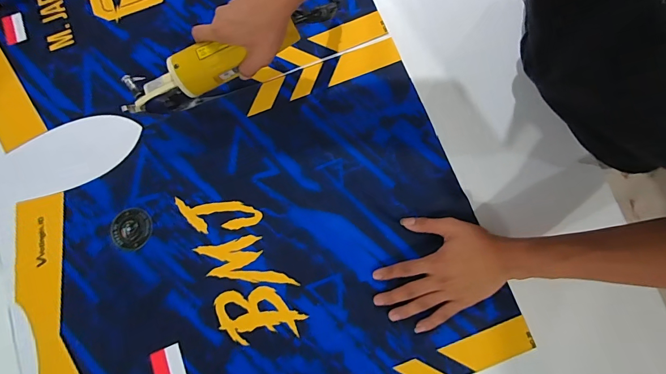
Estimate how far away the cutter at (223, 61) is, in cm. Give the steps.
Opposite edges: (121, 109), (335, 2)
Physical size parallel to the image plane: about 33.1 cm
Apparent size = sqrt((335 - 121)^2 + (109 - 2)^2) = 239 px
Focal length: about 350 px
Distance from the camera = focal length * physical size / apparent size = 350 * 33.1 / 239 = 48.5 cm
